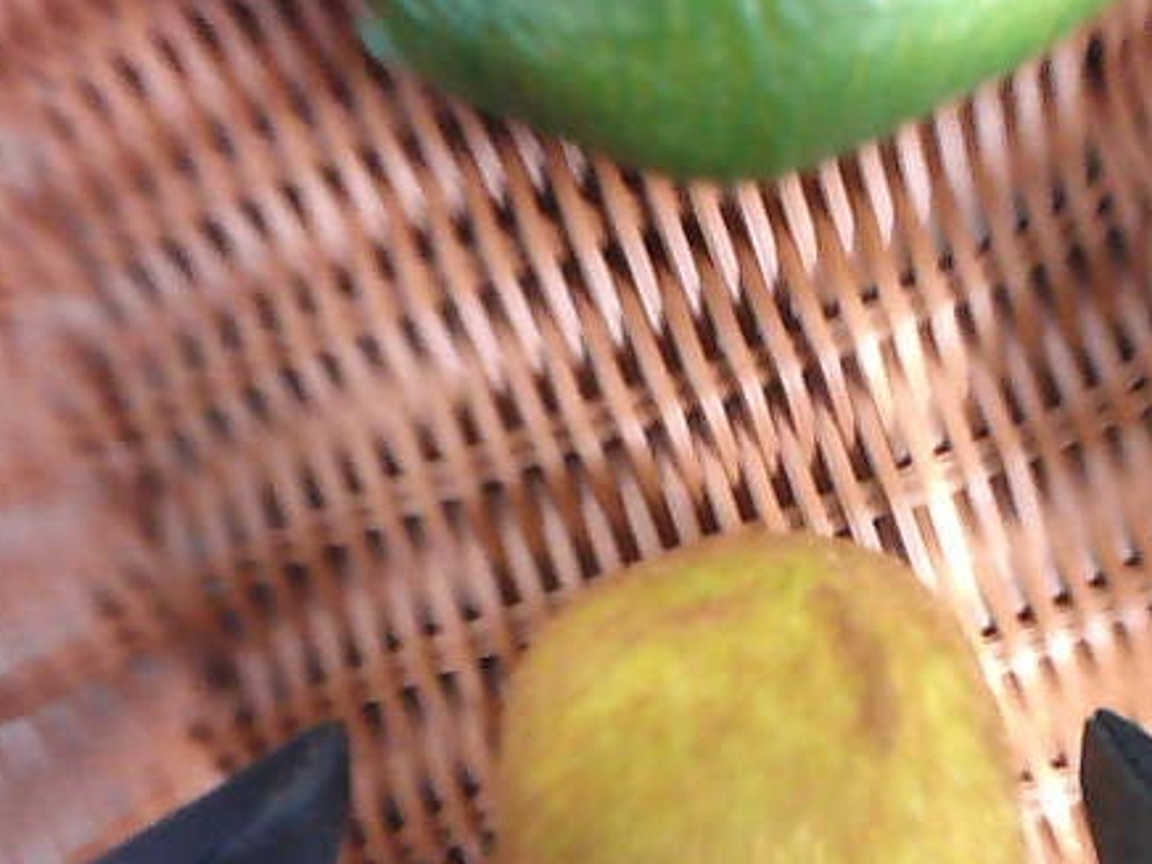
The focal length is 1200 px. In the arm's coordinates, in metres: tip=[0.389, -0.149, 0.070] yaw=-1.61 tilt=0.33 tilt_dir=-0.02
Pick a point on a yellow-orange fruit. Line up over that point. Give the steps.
Yellow-orange fruit: pixel (754, 820)
Spot straight below the gripper: (729, 752)
Error right in the image ≈ 0.002 m
Error up in the image ≈ -0.002 m
Image right, in the arm's axes = (cos(yaw), sin(yaw)) = (cos(-1.61), sin(-1.61)) = (-0.039, -0.999)
Image up, in the arm's axes = (-sin(yaw), cos(yaw)) = (0.999, -0.039)
Move = error right × image right + error up × image up = 0.002 × (-0.039, -0.999) + (-0.002) × (0.999, -0.039) = (-0.002, -0.002) m
Goal = tip + move = (0.389, -0.149) + (-0.002, -0.002) = (0.387, -0.151) m
Distance to move = √((-0.002)² + (-0.002)²) = 0.003 m
Lined up already (within 0.02 m)? 0.003 < 0.02, so yes
